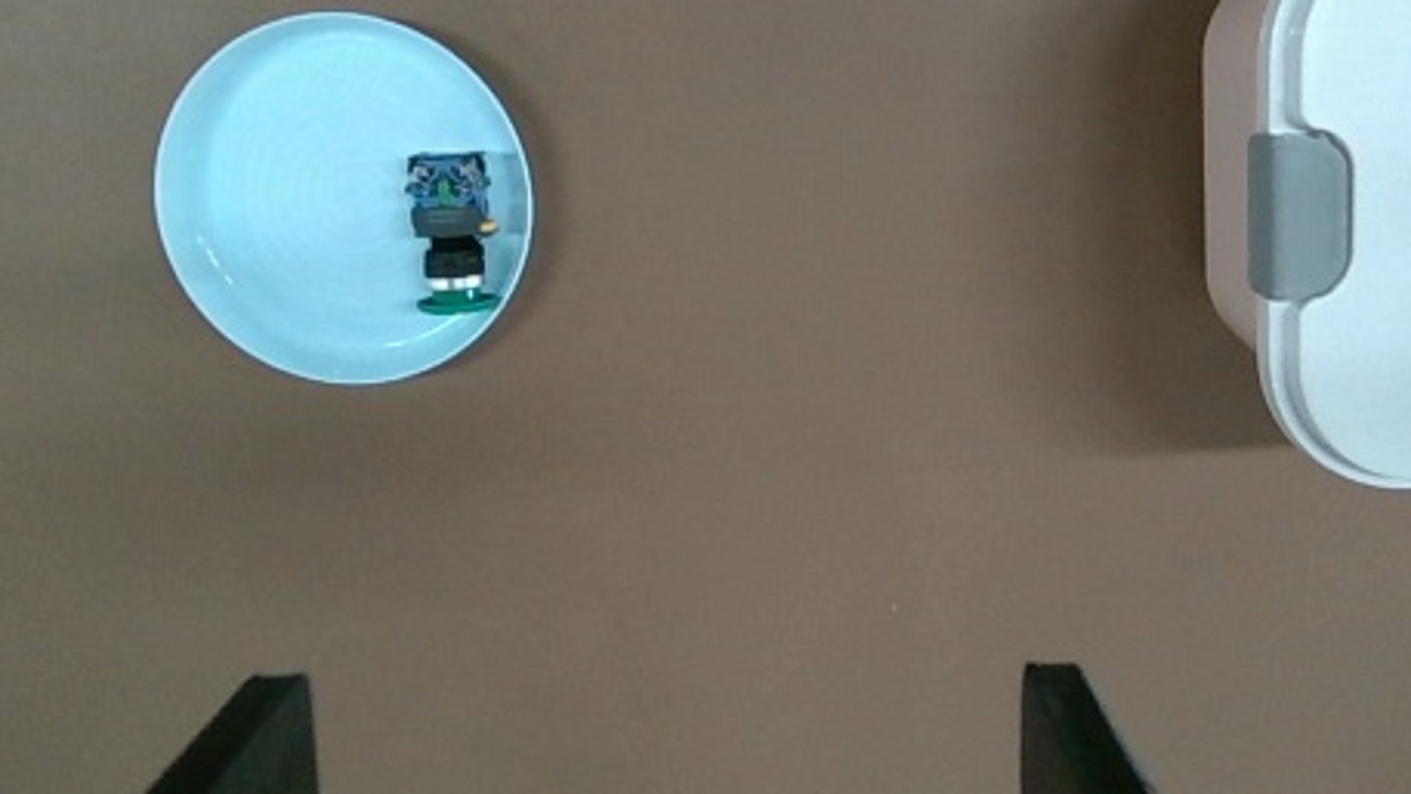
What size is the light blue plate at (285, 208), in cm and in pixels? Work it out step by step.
Physical span ~ 18.6 cm
Opposite edges: (208, 63), (481, 336)
Apparent span = sqrt((481 - 208)**2 + (336 - 63)**2) = 386 px
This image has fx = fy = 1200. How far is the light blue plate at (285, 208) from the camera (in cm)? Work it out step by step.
Distance = focal length * physical span / apparent span = 1200 * 18.6 / 386 = 57.8 cm
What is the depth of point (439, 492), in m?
0.63
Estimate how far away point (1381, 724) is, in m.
0.67
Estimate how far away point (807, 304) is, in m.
0.62
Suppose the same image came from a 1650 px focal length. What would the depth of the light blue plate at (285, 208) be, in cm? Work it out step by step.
Distance = focal length * physical span / apparent span = 1650 * 18.6 / 386 = 79.5 cm
